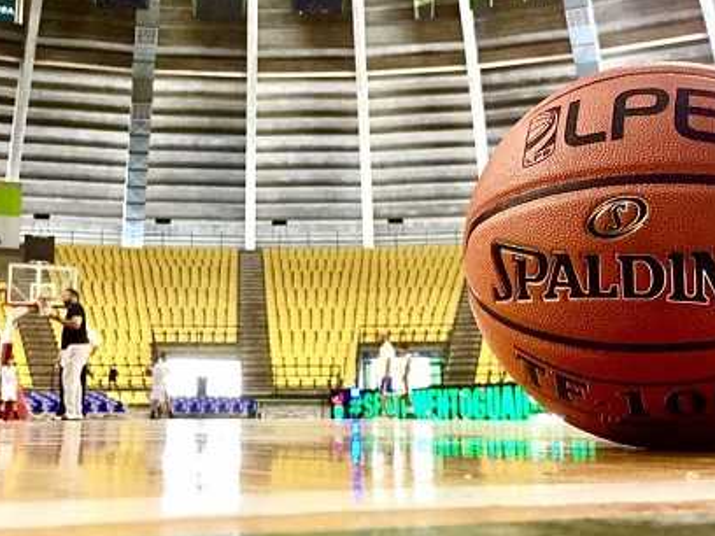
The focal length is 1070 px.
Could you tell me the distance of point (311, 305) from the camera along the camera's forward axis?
89.4ft

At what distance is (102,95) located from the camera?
1026 inches

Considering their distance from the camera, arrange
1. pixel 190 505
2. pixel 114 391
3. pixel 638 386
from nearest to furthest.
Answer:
pixel 190 505
pixel 638 386
pixel 114 391

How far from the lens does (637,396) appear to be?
131 inches

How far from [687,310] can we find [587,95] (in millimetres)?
762

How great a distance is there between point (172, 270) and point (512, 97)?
9640 mm

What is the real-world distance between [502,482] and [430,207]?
2626cm

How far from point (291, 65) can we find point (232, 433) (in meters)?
21.5

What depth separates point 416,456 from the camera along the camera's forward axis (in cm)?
305

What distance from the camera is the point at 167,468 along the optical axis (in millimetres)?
2307

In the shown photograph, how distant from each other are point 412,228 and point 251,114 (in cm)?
533

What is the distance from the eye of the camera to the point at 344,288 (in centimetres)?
2751

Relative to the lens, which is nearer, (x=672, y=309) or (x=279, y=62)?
(x=672, y=309)

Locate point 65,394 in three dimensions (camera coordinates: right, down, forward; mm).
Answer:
(-3495, 1524, 12676)

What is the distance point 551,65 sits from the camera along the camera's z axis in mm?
25788

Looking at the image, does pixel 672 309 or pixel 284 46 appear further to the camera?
pixel 284 46

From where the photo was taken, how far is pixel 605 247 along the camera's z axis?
10.4 ft

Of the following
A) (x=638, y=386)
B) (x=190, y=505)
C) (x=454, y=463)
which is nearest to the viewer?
(x=190, y=505)

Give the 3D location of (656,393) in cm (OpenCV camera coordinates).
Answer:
(90, 37, 331)

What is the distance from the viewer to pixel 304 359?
26299 millimetres

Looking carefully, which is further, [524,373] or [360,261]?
[360,261]

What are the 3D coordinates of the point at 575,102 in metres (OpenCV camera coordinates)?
(0.69, -0.53, 3.43)

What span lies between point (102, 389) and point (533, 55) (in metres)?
12.9
